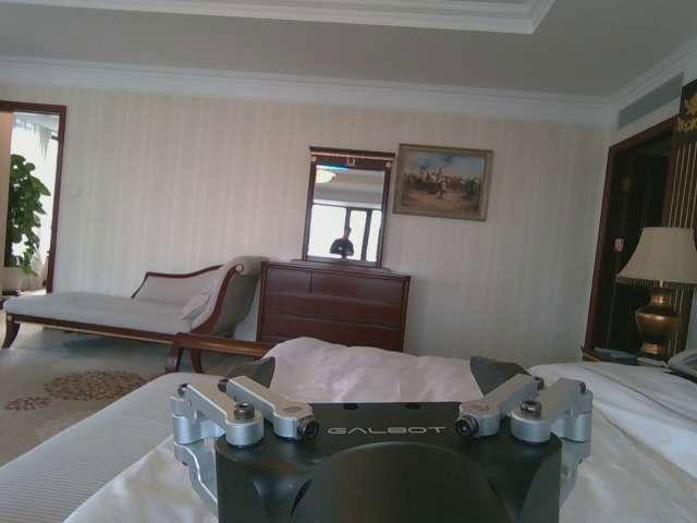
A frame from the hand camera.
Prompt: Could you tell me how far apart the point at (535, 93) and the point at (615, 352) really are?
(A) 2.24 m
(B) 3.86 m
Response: (A) 2.24 m

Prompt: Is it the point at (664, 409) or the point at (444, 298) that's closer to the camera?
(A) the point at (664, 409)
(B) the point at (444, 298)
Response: (A) the point at (664, 409)

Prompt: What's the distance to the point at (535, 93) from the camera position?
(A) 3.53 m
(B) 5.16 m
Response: (A) 3.53 m

